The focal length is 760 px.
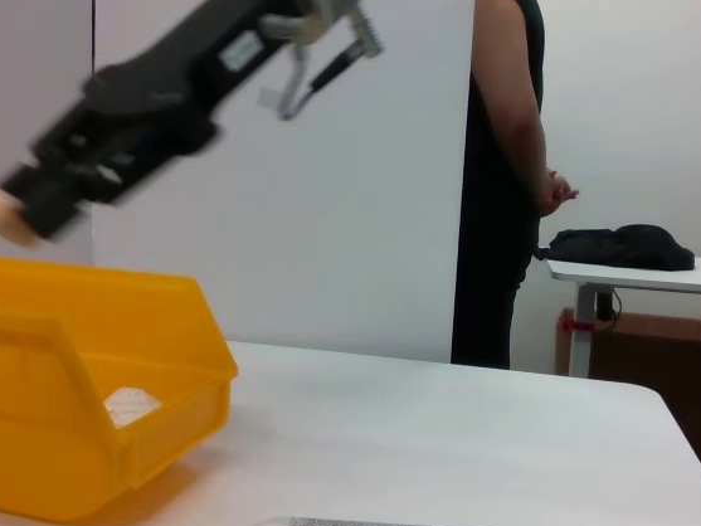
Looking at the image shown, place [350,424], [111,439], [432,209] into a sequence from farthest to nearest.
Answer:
[432,209], [350,424], [111,439]

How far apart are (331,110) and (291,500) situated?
44.9 centimetres

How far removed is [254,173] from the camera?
819mm

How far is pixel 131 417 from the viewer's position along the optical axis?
470 millimetres

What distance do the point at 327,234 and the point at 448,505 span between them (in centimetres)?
39.5

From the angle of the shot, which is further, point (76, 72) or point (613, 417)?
point (76, 72)

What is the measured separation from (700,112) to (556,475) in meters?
2.26

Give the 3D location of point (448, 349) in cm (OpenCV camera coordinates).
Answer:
(10.3, 9.1, 80.9)

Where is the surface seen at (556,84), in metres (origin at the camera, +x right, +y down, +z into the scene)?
(0.670, -0.580, 2.501)

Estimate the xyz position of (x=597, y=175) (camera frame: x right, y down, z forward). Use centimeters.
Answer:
(80.8, -28.8, 252.7)

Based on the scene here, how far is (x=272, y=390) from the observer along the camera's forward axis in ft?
2.20

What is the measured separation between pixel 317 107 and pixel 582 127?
6.253 ft

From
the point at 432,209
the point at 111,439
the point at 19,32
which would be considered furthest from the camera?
the point at 432,209

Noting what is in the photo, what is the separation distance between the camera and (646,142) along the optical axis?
2495mm

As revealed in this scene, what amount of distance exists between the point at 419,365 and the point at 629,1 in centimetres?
206.7

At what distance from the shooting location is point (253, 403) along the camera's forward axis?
2.083 feet

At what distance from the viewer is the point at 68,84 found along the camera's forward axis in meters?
0.79

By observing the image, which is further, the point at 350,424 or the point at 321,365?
the point at 321,365

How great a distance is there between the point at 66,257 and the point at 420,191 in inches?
14.89

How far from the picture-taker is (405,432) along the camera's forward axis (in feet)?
1.92

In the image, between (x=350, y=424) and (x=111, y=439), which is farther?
(x=350, y=424)

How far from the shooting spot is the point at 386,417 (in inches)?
24.32

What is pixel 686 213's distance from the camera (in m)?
2.51
